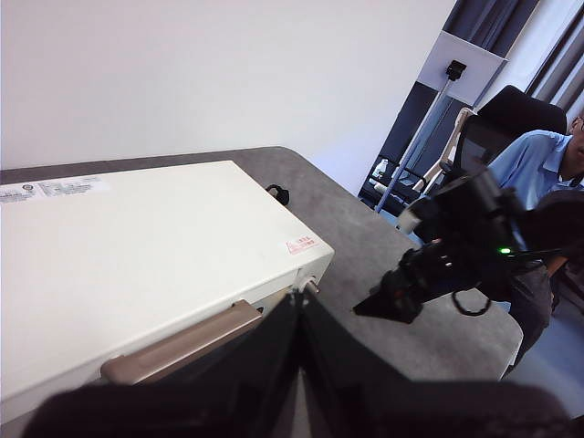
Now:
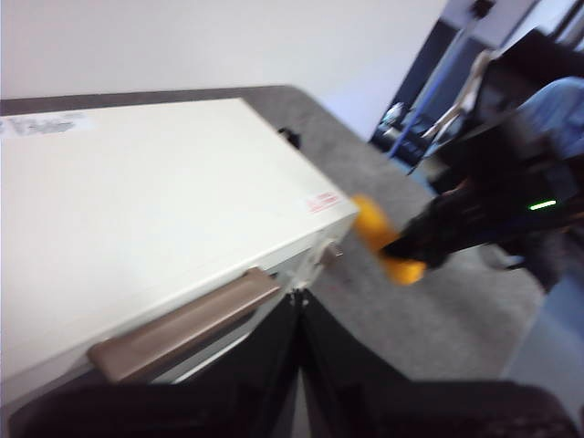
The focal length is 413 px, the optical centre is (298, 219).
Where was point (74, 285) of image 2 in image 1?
[93, 312]
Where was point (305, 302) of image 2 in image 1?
on the gripper
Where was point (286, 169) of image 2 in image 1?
[269, 218]
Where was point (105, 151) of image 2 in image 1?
[117, 208]
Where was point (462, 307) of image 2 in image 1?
[444, 346]
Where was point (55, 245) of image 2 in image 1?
[77, 282]
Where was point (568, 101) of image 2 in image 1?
[538, 153]
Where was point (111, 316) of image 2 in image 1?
[122, 336]
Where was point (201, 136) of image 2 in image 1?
[197, 193]
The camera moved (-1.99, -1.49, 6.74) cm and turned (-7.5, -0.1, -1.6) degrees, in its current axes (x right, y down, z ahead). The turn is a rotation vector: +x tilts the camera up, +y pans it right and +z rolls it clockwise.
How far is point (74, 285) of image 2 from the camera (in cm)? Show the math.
In image 1: (93, 312)
Lens distortion: small
Without the rotation = (93, 312) rotated by (7.5, 0.1, 1.6) degrees = (96, 251)
Parallax in y = 251 - 285 = -34 px
Pixels from centre = 251 - 219 = 32 px
Depth = (focal length * move down - pixels from centre * move ahead) / parallax = (413 * (-1.49) - 32 * 6.74) / (-34) = (-615.37 - 215.68) / (-34) = -831.05 / (-34) = 24.4 cm
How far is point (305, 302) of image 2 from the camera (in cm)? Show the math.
In image 1: it moves with the camera, so can't triangulate
Depth by eye ≈ 11.7 cm
